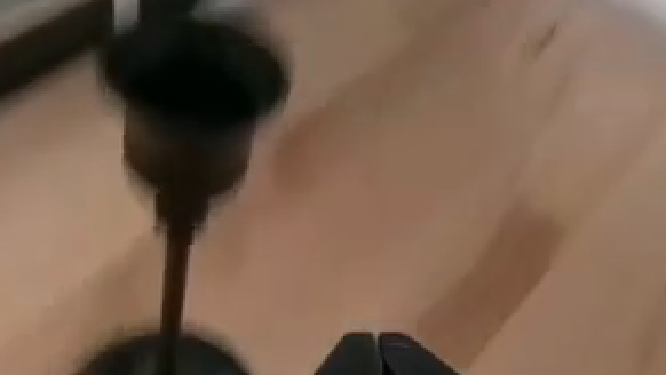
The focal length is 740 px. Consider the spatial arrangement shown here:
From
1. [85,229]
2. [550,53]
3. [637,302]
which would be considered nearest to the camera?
[85,229]

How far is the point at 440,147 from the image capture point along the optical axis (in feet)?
1.258

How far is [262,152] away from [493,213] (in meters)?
0.115

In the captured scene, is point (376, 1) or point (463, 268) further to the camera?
point (376, 1)

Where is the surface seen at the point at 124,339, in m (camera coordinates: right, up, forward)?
(-0.080, -0.059, 0.280)

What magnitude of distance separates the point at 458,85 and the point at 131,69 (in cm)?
30.2

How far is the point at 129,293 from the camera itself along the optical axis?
0.965 feet

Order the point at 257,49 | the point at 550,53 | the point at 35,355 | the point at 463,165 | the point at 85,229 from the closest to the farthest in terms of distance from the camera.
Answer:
the point at 257,49 → the point at 35,355 → the point at 85,229 → the point at 463,165 → the point at 550,53

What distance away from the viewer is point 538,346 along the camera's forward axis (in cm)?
31.8

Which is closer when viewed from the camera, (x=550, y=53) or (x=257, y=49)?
(x=257, y=49)

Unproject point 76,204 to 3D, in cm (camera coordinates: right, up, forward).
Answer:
(-11.1, -0.8, 31.6)

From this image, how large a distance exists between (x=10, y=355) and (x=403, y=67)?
25.3 centimetres

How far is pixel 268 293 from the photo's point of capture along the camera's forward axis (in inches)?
12.14

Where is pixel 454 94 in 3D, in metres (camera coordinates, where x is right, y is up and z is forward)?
(0.066, 0.050, 0.411)

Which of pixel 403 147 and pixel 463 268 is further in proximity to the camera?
pixel 403 147

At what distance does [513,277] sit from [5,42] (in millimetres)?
266

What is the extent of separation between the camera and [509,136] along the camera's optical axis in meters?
0.398

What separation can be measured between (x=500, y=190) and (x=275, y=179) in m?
0.112

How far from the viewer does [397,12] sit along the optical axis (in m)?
0.448

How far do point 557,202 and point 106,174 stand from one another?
21.8cm

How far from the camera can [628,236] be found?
14.49 inches

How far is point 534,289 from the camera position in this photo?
1.107ft

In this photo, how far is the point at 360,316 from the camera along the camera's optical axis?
1.018 ft
